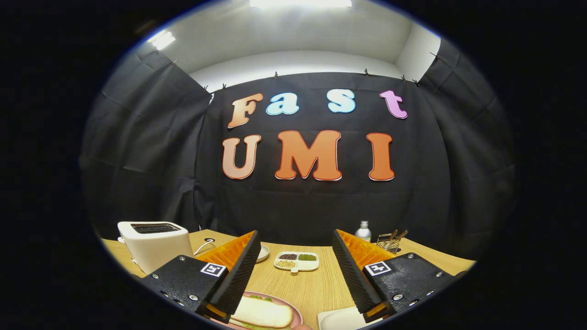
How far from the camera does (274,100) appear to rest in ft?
3.218

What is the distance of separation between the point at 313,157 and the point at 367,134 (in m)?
0.364

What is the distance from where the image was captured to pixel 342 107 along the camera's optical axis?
876mm

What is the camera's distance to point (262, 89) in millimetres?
1056

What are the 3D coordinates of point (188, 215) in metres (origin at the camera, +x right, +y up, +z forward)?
(-0.800, -0.370, 0.835)

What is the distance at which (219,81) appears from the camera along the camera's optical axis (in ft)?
4.222

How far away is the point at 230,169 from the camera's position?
3.011ft

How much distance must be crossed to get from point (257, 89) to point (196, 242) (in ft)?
4.287

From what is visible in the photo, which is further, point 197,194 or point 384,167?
point 197,194

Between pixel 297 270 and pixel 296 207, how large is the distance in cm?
42.1

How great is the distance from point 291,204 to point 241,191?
330 millimetres

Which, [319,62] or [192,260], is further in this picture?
[319,62]

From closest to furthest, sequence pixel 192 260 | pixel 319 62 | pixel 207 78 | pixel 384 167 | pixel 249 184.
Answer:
1. pixel 192 260
2. pixel 384 167
3. pixel 249 184
4. pixel 319 62
5. pixel 207 78

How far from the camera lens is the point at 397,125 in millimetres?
790

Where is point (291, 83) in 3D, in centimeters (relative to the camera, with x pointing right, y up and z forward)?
(-5.1, 80.9, 101.6)

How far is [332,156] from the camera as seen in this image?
2.576ft

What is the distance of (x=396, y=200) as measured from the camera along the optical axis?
2.230 ft

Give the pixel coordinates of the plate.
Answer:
(296, 316)
